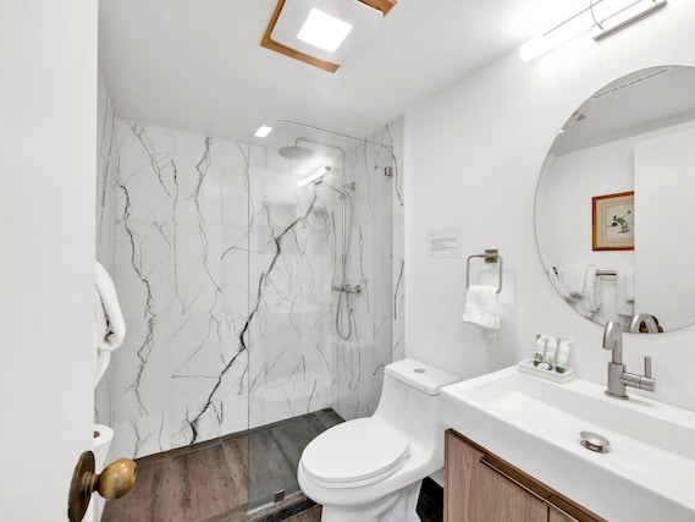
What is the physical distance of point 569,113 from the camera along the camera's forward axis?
128cm

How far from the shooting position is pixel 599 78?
1.20 metres

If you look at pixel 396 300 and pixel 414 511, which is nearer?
pixel 414 511

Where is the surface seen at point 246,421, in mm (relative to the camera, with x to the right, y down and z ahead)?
(-801, 1263, 2472)

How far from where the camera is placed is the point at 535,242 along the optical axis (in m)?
1.38

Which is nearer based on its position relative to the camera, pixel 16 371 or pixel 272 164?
pixel 16 371

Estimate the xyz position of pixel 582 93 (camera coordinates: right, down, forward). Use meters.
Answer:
(0.93, -0.66, 1.25)

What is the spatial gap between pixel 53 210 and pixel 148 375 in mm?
2277

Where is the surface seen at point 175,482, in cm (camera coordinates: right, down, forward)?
(-106, 136, 192)

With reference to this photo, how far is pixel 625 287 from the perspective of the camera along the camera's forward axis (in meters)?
1.14

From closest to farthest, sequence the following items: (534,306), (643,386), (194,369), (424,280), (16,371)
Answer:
(16,371)
(643,386)
(534,306)
(424,280)
(194,369)

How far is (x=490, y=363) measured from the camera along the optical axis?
5.05 feet

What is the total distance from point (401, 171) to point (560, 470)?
1.74 metres

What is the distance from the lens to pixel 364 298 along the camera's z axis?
228cm

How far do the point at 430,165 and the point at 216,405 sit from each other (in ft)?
7.55

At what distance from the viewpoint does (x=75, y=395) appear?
1.41 ft

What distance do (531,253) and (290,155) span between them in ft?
4.93

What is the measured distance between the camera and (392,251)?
220 centimetres

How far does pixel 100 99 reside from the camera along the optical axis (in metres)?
1.59

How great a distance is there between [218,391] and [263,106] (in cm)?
207

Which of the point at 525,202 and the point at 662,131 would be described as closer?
the point at 662,131

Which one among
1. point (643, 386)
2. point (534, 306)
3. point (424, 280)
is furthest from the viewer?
point (424, 280)

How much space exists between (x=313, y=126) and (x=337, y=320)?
1409mm
